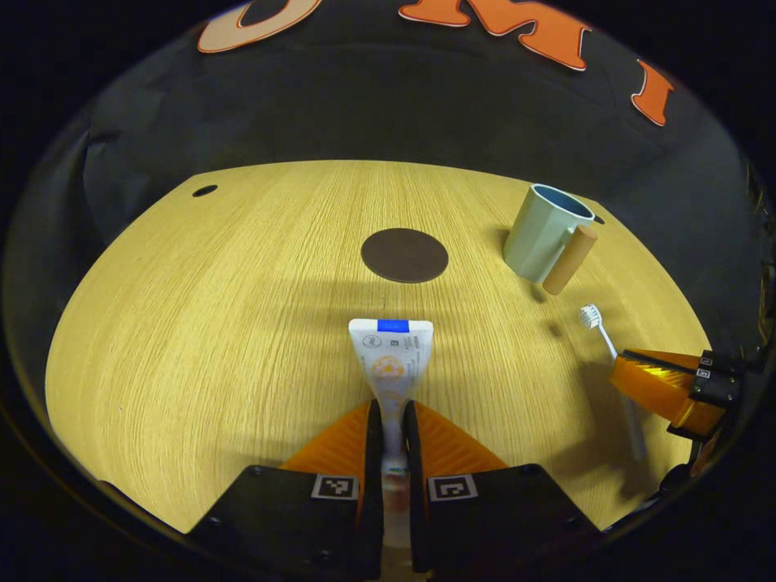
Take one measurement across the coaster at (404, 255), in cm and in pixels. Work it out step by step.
Real size ≈ 9.1 cm
Edges: (361, 256), (448, 256)
Size in the image = 448 - 361 = 87 px
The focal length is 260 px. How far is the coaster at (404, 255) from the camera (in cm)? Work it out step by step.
Distance = focal length × real size / size in the image = 260 × 9.1 / 87 = 27.2 cm
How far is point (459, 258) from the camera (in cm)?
26.9
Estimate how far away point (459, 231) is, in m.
0.306
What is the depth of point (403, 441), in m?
0.112
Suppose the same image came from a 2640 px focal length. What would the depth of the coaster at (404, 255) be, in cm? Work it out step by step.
Distance = focal length × real size / size in the image = 2640 × 9.1 / 87 = 276.1 cm
